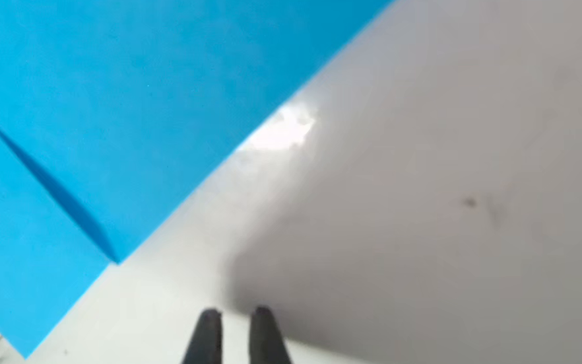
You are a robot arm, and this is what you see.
Could you check which is nearer to the camera, the spot at pixel 269,265 or the spot at pixel 192,324?
The spot at pixel 269,265.

distance from camera to the spot at pixel 95,276? No need to be exact. Spell it out.
Twelve centimetres.

So how far away from us is the spot at pixel 138,107 in this picture? No need to be exact. Spell it out.
Eight centimetres.

Where along the depth axis is the spot at pixel 117,243, counting from the camera? No need to be exact. Spell it out.
Eleven centimetres.

In this picture, how far from the camera is the spot at pixel 349,218? No need to be exact. Spell it out.
Eight centimetres.

Taking 4.2 centimetres as the threshold, is the spot at pixel 305,97 beyond it from the camera?
Yes.

